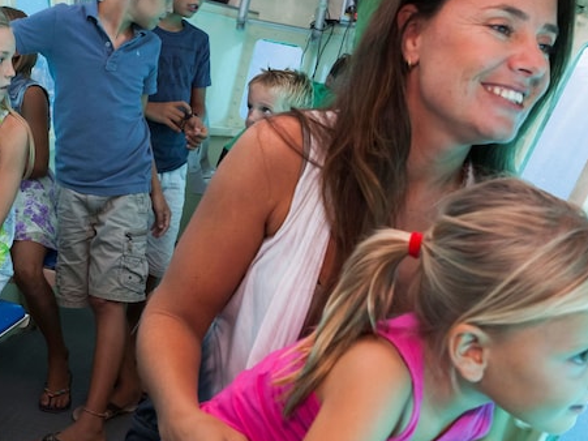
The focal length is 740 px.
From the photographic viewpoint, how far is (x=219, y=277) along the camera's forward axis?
1.29 m

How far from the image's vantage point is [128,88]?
2.85m

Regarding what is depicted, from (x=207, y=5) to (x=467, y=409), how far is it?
4.89m

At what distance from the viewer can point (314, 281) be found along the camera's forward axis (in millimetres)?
1255

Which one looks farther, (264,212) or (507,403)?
(264,212)

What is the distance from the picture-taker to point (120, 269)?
111 inches

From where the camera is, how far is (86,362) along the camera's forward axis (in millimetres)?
3430

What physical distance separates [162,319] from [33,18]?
1.88 meters

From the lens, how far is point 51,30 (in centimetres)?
272

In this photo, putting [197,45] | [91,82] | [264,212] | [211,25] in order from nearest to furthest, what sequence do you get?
[264,212]
[91,82]
[197,45]
[211,25]

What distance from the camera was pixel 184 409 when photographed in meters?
1.15

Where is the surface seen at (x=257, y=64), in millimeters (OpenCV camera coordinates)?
(-327, -1338, 6384)

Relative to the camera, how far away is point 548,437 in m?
1.34

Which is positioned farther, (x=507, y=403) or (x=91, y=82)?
(x=91, y=82)

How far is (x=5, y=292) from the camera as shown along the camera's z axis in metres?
3.46

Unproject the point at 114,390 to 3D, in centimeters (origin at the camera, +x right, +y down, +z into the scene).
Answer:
(-78, 74, 312)

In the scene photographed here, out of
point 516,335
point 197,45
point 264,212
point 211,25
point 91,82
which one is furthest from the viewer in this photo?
point 211,25

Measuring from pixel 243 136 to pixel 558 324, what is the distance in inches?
23.5

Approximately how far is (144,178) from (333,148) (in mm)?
1762

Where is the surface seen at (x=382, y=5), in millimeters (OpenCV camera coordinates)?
(150, -372, 1313)

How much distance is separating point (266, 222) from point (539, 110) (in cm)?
65

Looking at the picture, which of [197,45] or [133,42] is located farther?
[197,45]

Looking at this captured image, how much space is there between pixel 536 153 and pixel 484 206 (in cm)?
125
